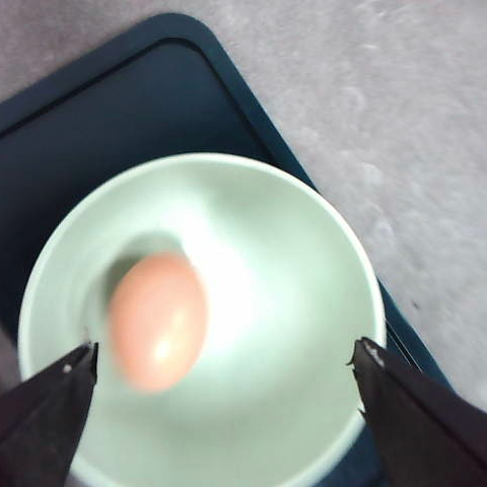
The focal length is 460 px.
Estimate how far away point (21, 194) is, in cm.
22.1
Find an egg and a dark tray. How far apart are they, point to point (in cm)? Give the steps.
Egg: at (158, 301), depth ≈ 20.3 cm
Dark tray: at (160, 91), depth ≈ 23.3 cm
Gap across the image ≈ 10.2 cm
Depth gap = 23.3 - 20.3 = 3.0 cm
Total distance = √(gap across the image² + depth gap²) = √(10.2² + 3.0²) = 10.6 cm
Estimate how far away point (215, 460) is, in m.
0.190
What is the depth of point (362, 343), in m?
0.123
